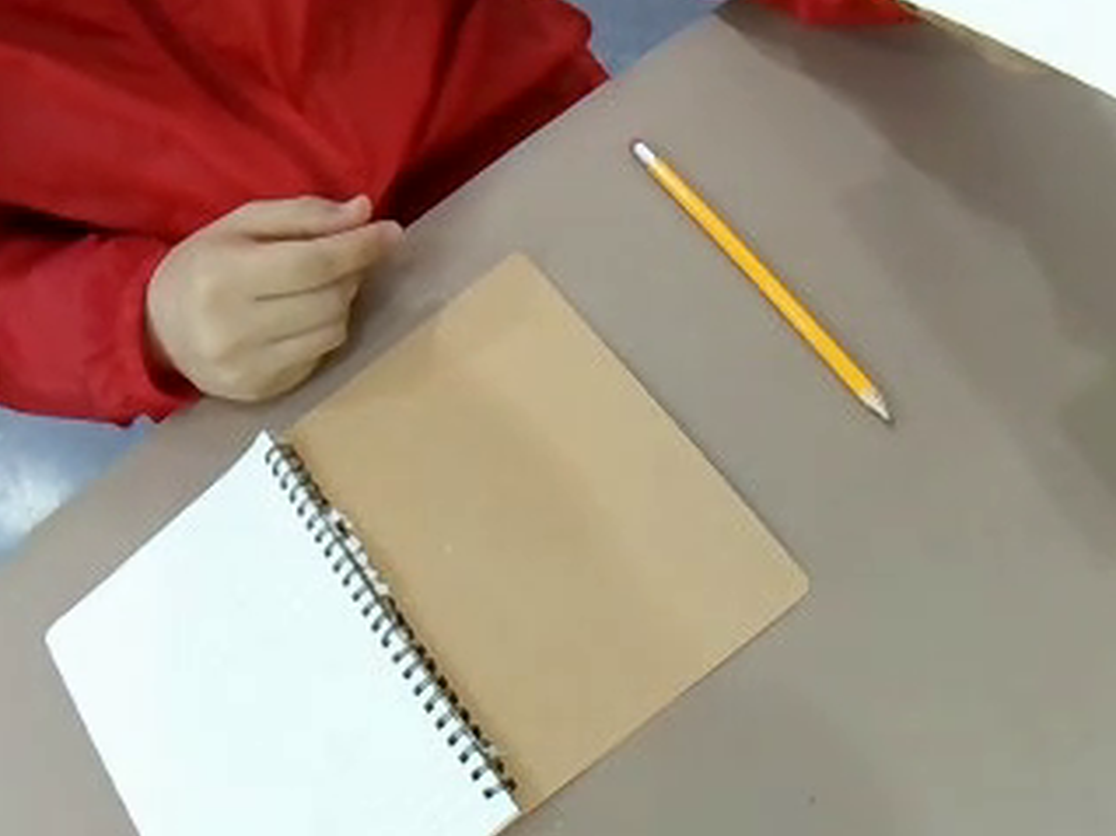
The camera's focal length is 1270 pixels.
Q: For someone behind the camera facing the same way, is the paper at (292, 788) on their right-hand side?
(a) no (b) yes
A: a
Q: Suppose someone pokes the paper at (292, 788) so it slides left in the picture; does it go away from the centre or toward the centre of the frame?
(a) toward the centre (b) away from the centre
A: b
